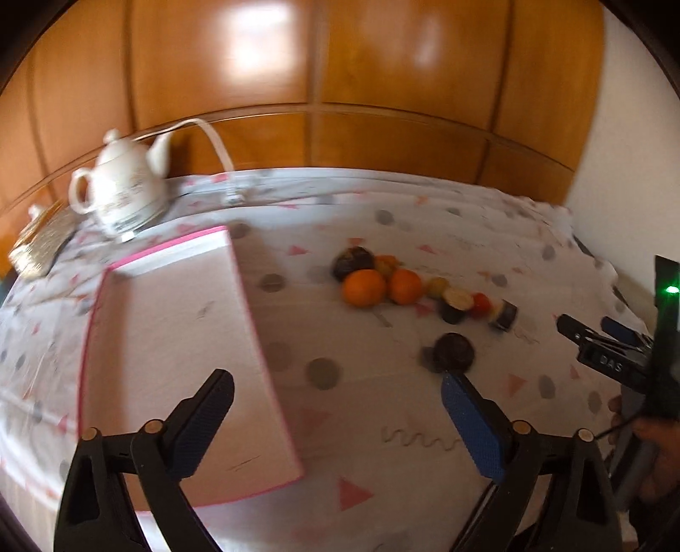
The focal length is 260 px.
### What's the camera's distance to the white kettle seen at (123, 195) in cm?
29.2 cm

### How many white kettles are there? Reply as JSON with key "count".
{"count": 1}

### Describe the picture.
A black gripper faces a table with a patterned cloth, holding a shallow pink-edged tray, a white teapot-shaped kettle and a cluster of fruit and vegetables, while a hand holds another device at the right.

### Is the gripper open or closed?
The gripper is open.

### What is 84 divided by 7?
It's 12.

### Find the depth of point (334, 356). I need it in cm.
22.6 cm

